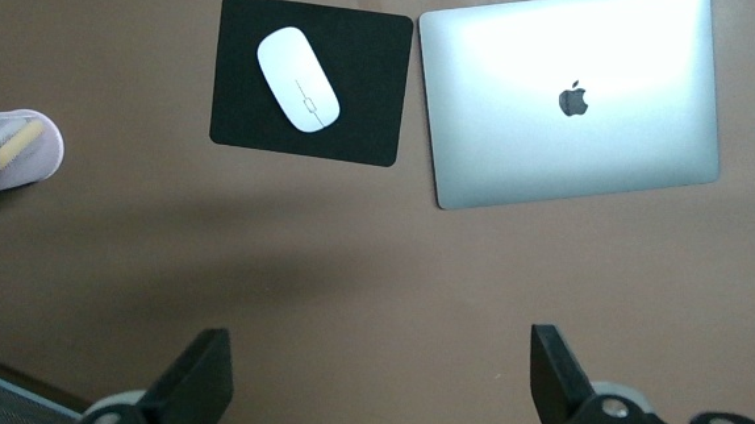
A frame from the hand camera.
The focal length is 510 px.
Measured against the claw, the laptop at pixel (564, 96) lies right.
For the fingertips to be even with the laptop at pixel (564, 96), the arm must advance 383 millimetres.
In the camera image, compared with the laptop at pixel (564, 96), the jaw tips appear lower.
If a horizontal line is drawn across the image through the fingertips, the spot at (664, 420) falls below it.
